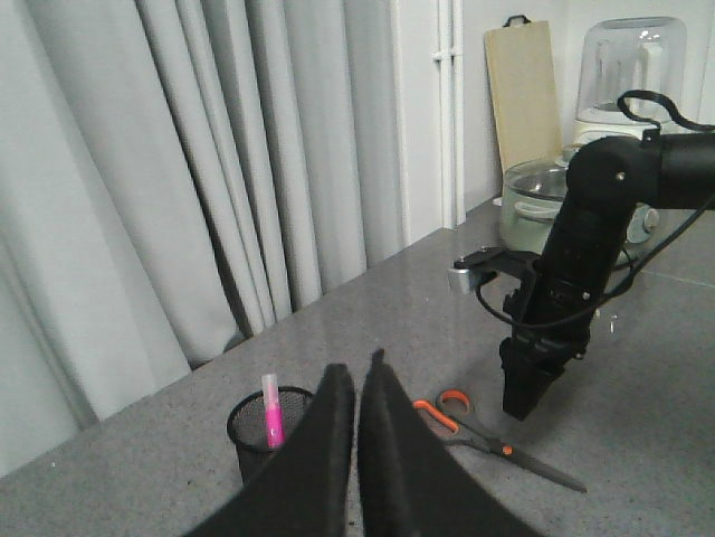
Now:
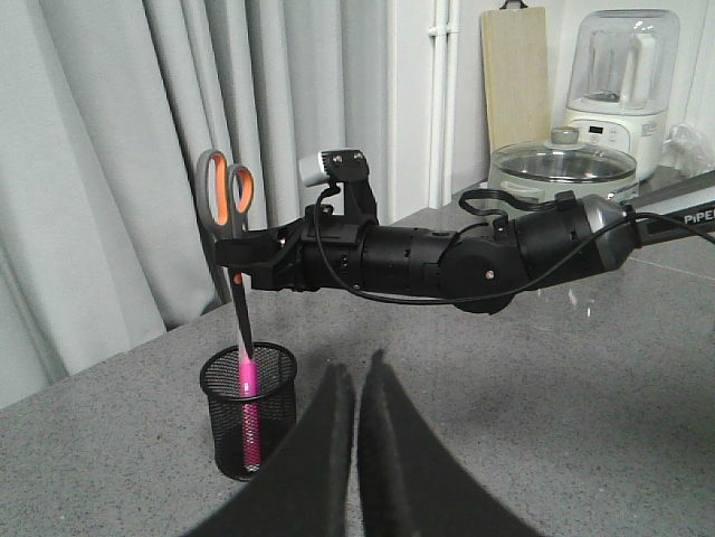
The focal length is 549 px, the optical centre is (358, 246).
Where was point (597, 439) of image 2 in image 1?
[627, 468]
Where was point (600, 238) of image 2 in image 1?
moved
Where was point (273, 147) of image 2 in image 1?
[287, 181]
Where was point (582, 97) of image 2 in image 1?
[591, 108]
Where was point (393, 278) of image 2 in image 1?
moved
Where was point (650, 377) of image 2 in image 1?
[678, 400]
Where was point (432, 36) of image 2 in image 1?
[437, 60]
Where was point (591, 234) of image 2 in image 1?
moved
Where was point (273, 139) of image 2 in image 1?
[286, 174]
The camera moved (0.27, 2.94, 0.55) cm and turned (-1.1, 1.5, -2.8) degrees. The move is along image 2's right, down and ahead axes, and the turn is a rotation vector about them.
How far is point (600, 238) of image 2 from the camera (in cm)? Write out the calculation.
Same point in image 1: it moved, so can't triangulate
Depth by eye ≈ 36.5 cm
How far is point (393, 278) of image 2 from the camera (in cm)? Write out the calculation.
Same point in image 1: it moved, so can't triangulate
Depth by eye ≈ 41.9 cm
